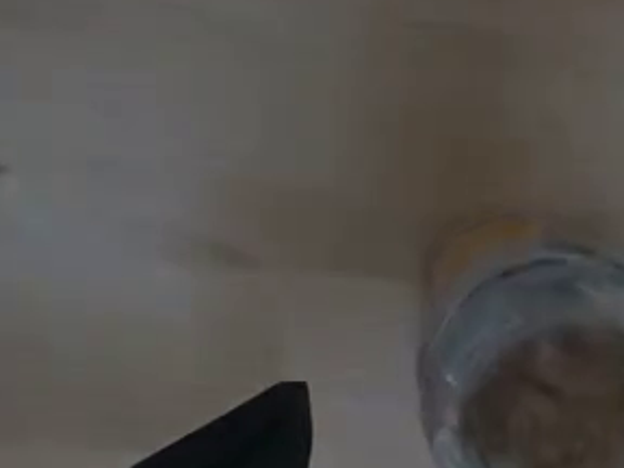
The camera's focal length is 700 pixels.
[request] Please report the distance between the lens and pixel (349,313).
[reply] 14.6 cm
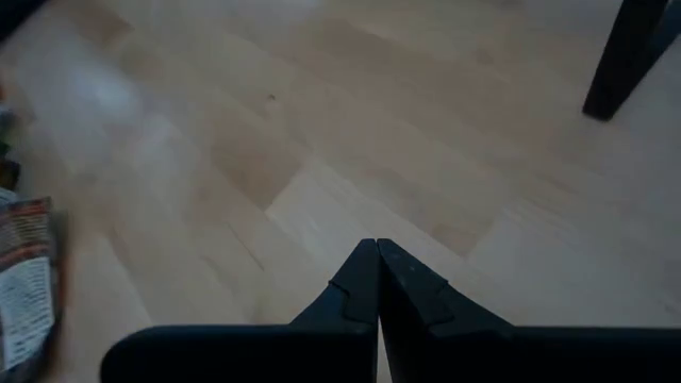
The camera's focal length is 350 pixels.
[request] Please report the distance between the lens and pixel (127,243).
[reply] 22.3 cm
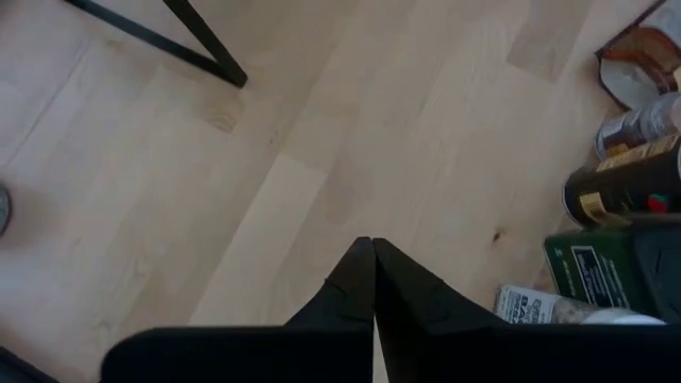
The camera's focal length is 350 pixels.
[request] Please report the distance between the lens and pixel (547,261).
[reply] 25.0 cm
